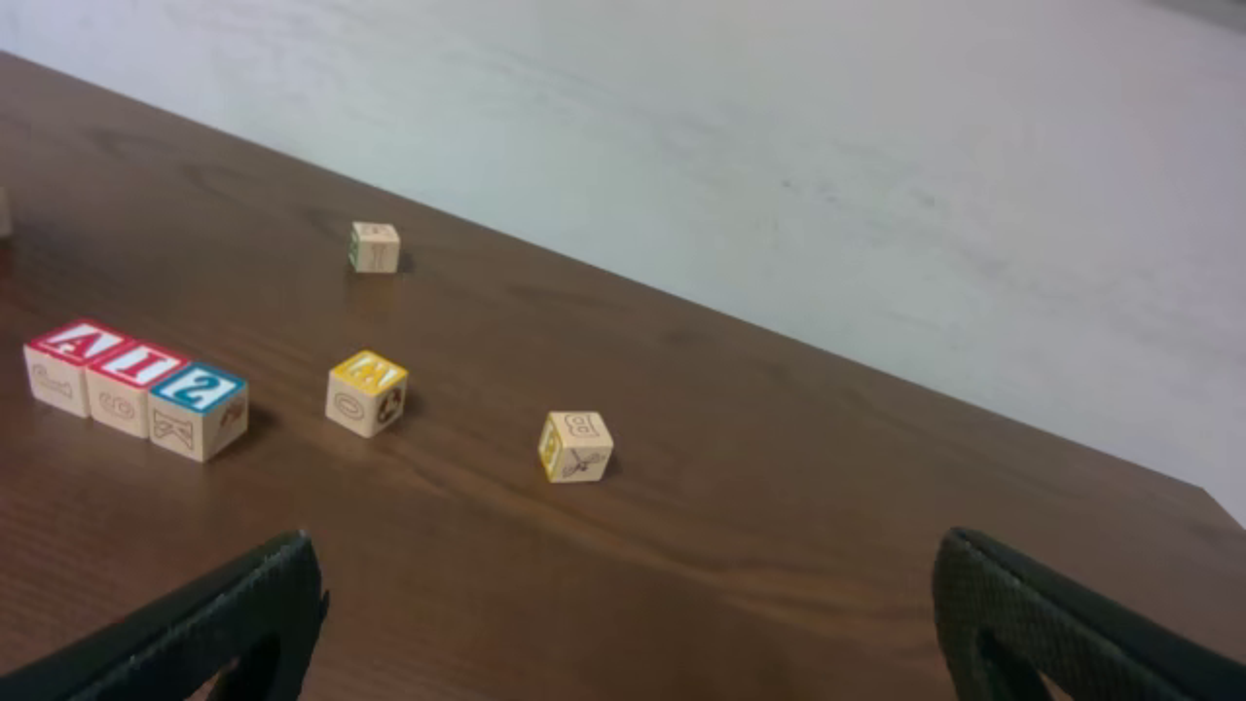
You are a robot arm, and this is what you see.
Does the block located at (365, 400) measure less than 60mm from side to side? Yes
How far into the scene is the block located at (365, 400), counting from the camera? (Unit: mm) 330
